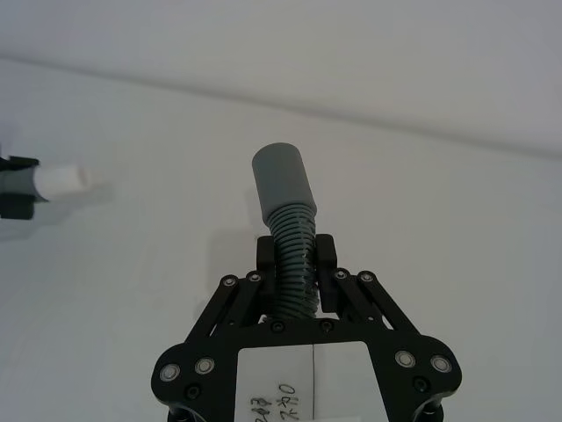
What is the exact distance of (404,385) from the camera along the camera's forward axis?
0.095 metres

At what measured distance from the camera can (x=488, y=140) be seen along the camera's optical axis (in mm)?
329

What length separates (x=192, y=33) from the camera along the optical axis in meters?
0.334

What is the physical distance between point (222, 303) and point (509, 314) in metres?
0.198

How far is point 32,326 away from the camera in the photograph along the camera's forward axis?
0.753 feet

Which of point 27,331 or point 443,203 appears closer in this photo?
point 27,331

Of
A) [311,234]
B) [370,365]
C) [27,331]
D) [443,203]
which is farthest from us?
[443,203]

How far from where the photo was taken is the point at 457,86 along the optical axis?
306mm

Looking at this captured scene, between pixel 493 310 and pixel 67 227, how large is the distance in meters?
0.320

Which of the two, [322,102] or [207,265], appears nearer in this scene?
[207,265]

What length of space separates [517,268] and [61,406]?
0.313 metres

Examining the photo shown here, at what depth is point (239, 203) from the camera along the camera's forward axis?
291mm

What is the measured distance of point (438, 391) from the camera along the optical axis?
0.307 feet

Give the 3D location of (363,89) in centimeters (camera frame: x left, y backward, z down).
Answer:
(-7.9, -33.2, -11.7)

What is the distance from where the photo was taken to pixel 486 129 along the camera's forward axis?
12.97 inches

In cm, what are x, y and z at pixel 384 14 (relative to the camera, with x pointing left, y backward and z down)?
(-8.2, -27.5, -15.8)

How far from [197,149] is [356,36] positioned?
0.570 ft

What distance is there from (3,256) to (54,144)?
0.395 feet

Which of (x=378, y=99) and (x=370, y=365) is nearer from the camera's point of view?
(x=370, y=365)

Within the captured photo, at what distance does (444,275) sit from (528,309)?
0.180ft

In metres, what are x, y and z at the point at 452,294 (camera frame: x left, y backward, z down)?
(-0.118, -0.237, 0.058)

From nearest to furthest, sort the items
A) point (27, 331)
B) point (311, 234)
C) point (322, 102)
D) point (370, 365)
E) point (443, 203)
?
1. point (370, 365)
2. point (311, 234)
3. point (27, 331)
4. point (443, 203)
5. point (322, 102)

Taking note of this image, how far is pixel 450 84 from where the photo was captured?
30.7 cm
